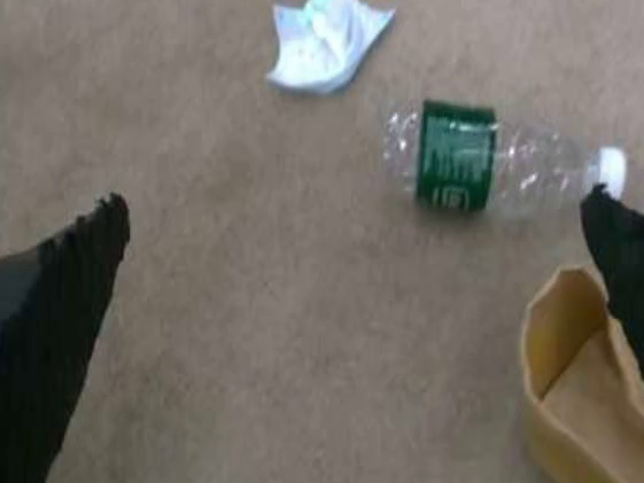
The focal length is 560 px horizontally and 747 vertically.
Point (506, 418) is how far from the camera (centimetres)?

36.7 centimetres

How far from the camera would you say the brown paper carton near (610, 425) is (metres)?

0.333 metres

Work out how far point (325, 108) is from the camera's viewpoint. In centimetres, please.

51.5 centimetres

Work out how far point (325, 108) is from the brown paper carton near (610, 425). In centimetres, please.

30.2 centimetres

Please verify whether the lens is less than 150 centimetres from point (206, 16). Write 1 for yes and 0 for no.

1

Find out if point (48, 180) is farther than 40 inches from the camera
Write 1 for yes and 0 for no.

0

